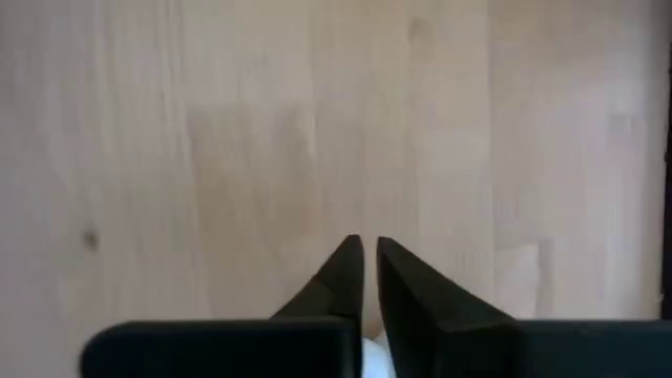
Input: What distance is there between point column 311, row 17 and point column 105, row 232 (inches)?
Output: Roughly 4.3 in.
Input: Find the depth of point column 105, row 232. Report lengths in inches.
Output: 4.5 in or so.
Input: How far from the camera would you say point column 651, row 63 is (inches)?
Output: Close to 8.7 in.
